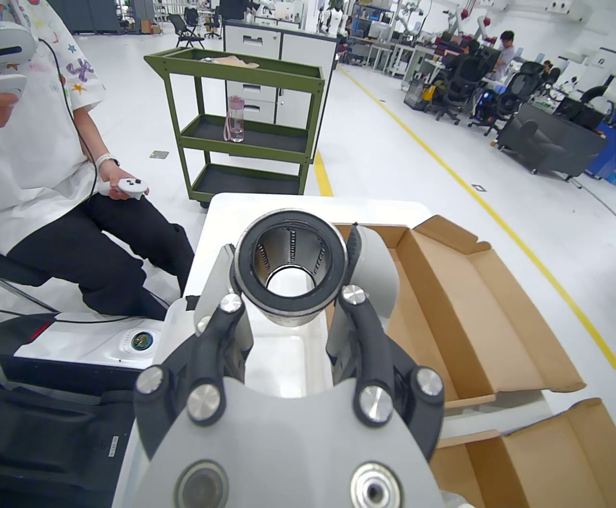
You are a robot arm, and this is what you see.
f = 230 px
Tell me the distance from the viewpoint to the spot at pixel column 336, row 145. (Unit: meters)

Somewhere near 2.24 m.

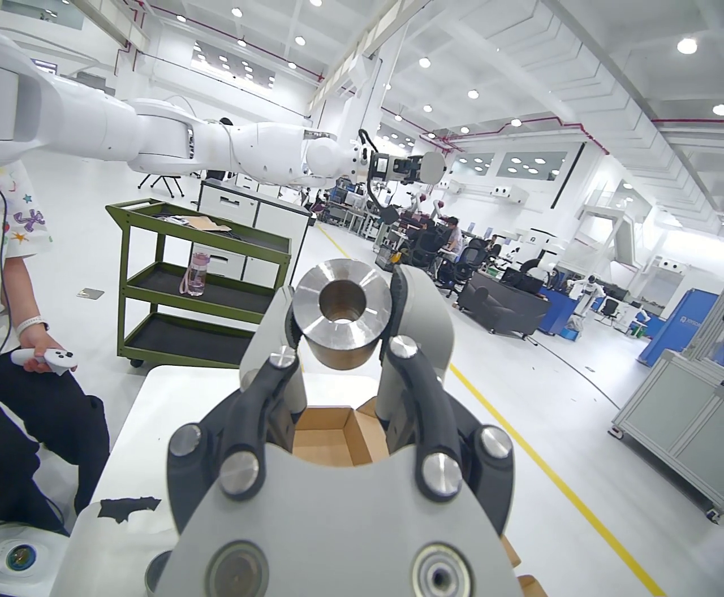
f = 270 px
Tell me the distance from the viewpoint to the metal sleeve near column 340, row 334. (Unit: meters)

Somewhere near 0.10 m.

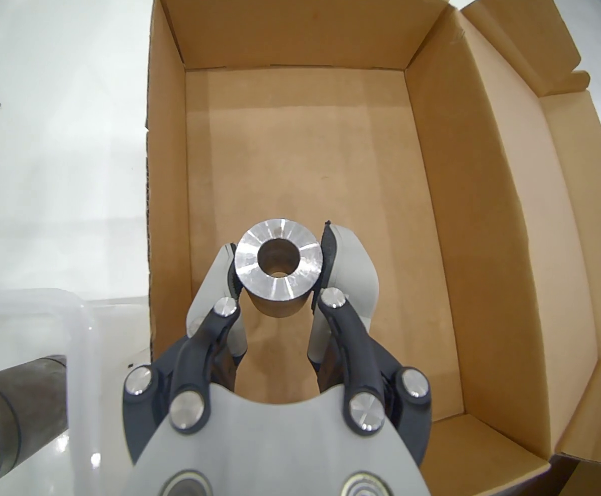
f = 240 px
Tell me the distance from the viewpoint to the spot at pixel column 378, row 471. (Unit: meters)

Somewhere near 0.05 m.

